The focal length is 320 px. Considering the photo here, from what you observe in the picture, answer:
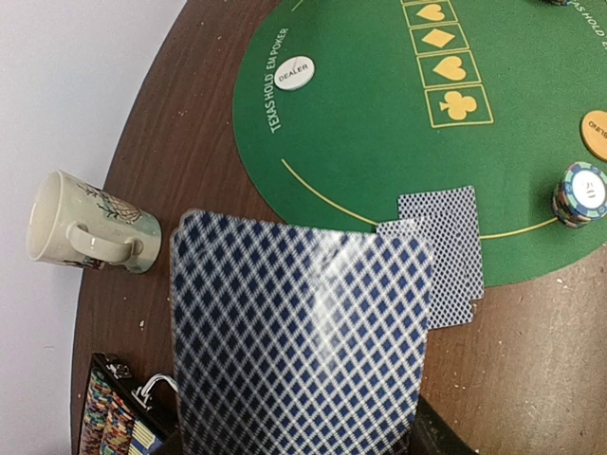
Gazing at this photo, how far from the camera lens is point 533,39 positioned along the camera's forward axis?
22.8 cm

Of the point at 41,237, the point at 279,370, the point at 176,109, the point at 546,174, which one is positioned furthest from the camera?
the point at 176,109

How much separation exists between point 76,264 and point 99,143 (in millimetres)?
257

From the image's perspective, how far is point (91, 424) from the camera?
276mm

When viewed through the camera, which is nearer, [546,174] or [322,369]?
[322,369]

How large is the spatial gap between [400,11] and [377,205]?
9.35 inches

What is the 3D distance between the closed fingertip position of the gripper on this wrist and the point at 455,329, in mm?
159

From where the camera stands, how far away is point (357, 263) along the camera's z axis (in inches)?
2.77

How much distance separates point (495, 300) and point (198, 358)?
8.49 inches

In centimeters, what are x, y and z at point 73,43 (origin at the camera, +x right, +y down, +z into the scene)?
(-36.8, -29.7, 33.1)

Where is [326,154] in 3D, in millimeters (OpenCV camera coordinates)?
(13, -74, 282)

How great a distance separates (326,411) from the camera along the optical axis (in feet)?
0.216

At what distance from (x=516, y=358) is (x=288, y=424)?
0.669 feet

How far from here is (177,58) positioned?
43.3 cm

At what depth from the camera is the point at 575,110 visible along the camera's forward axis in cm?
20.2

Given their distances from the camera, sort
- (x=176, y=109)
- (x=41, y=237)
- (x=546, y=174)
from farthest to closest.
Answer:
(x=176, y=109)
(x=41, y=237)
(x=546, y=174)

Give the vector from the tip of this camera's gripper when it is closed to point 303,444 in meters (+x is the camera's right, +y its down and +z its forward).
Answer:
(-0.003, -0.003, -0.029)

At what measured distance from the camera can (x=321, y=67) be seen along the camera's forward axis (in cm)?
31.0

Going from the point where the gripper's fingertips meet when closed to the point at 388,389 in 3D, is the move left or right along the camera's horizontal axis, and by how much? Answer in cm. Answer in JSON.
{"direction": "right", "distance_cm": 1.7}

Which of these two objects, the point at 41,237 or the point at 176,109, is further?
the point at 176,109

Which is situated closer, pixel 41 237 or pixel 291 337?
pixel 291 337

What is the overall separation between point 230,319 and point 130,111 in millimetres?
536

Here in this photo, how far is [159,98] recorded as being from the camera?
419 millimetres

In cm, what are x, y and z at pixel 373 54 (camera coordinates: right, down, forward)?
(6.3, -18.9, 29.0)

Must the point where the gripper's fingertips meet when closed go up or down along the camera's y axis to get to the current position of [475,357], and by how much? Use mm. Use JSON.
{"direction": "down", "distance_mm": 36}

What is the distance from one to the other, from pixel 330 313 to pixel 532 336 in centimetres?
20.6

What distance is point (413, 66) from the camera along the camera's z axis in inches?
10.64
